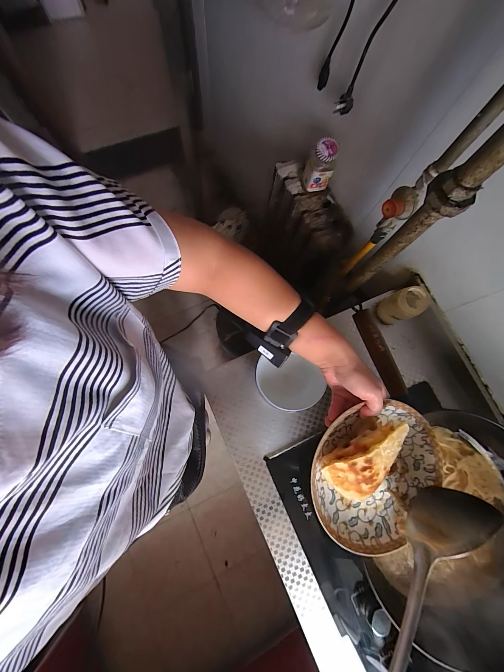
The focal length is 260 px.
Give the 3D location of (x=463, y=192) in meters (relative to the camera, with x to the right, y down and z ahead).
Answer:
(0.262, -0.178, 0.326)

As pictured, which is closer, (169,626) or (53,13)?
(169,626)

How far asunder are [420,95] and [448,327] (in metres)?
0.43

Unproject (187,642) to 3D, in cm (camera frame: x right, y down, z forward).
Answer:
(-25.7, 122.8, 105.7)

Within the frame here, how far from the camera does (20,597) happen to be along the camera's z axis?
169 mm

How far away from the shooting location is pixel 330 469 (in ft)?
1.07

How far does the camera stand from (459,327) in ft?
1.84

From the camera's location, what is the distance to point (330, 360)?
0.35 meters

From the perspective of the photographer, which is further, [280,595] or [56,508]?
[280,595]

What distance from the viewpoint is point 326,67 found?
550 millimetres

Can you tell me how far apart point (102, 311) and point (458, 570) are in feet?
2.02

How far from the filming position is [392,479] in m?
0.38

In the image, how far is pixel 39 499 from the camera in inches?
7.35

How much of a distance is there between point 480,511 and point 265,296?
35.3cm

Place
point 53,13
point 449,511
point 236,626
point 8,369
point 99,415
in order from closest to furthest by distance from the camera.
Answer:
point 8,369
point 99,415
point 449,511
point 236,626
point 53,13

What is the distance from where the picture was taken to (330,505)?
35.3 cm

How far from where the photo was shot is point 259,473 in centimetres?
53.6

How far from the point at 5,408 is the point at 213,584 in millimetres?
1445

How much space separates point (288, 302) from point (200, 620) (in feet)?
4.82

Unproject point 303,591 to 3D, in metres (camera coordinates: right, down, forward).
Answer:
(0.097, 0.482, 0.497)

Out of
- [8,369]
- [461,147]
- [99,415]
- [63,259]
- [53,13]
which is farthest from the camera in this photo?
[53,13]

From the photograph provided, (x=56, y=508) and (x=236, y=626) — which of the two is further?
(x=236, y=626)

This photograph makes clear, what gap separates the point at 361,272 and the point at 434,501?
0.42 metres
